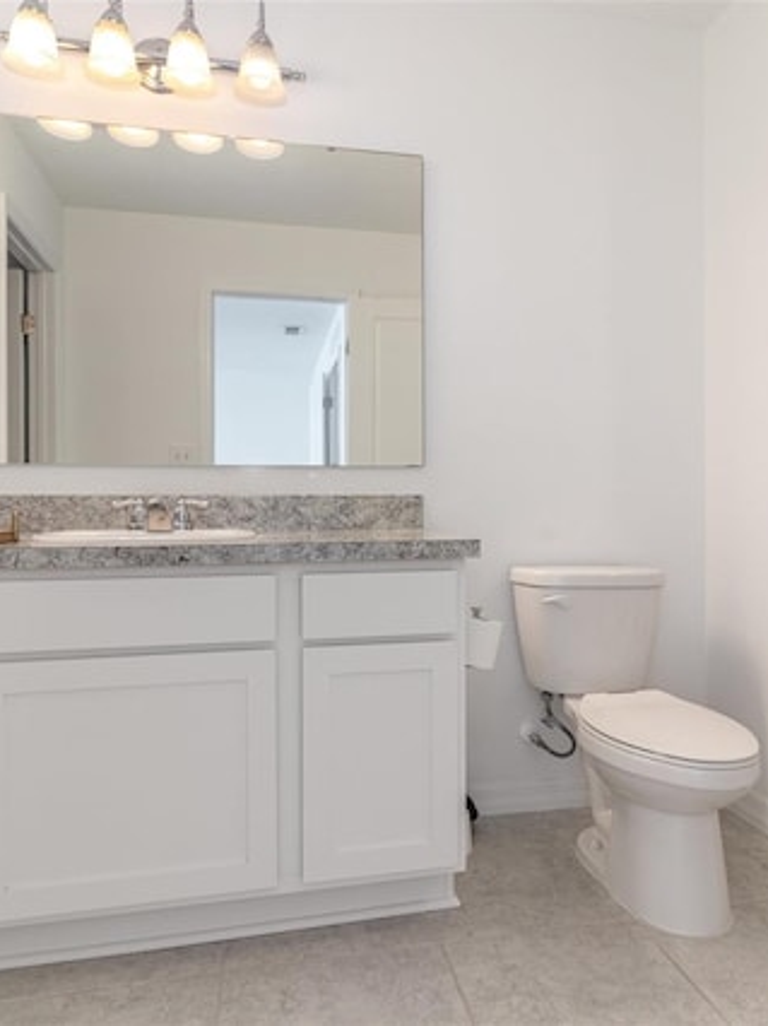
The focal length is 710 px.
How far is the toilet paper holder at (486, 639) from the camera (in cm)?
158.7
